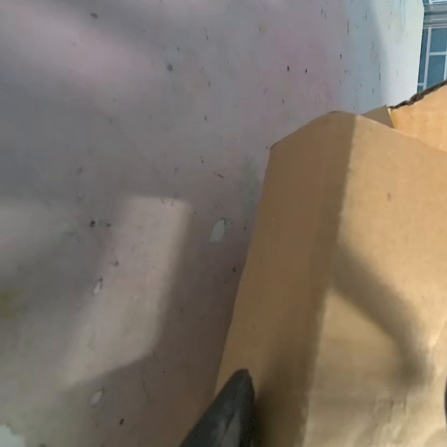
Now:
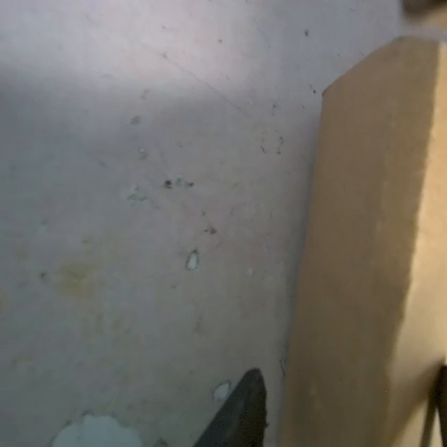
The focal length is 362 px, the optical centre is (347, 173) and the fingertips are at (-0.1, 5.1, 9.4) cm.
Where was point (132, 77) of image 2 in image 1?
[83, 136]
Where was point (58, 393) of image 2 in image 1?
out of view
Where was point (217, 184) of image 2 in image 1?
[127, 225]
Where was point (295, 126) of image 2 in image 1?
[186, 185]
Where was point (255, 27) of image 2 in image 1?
[175, 109]
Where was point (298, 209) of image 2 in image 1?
[178, 249]
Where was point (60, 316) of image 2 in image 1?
out of view
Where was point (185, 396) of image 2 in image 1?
[68, 403]
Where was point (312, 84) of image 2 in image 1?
[203, 155]
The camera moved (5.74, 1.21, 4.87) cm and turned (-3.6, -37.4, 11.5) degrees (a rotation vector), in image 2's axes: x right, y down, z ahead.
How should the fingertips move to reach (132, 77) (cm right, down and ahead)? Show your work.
Match in image 1: (83, 136)
Lens distortion: small
Without the rotation = (83, 136) rotated by (3.6, 37.4, -11.5) degrees = (350, 144)
Parallax in x = 350 - 132 = 218 px
Pixels from centre = 350 - 347 = 3 px
Depth = (focal length * move right - pixels from centre * move ahead) / parallax = (362 * 5.74 - 3 * 4.87) / 218 = (2077.88 - 14.61) / 218 = 2063.27 / 218 = 9.5 cm
Right of the camera = (x - centre x) * depth / focal length = (132 - 347) * 9.5 / 362 = -5.6 cm
Down from the camera = (y - centre y) * depth / focal length = (77 - 173) * 9.5 / 362 = -2.5 cm
From the fingertips = (right, down, depth) - fingertips = (-5.6, -2.5, 9.5) - (-0.1, 5.1, 9.4) = (-5.5, -7.6, 0.1) cm
Between the fingers? no
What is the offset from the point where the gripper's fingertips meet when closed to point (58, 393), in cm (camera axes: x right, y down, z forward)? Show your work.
Match in image 1: out of view, so can't triangulate
Depth ≈ 8.3 cm
Right of the camera ≈ -6.6 cm
Down from the camera ≈ 4.7 cm
From the fingertips = (right, down, depth) - fingertips = (-6.6, 4.7, 8.3) - (-0.1, 5.1, 9.4) = (-6.5, -0.4, -1.1) cm
Between the fingers? no
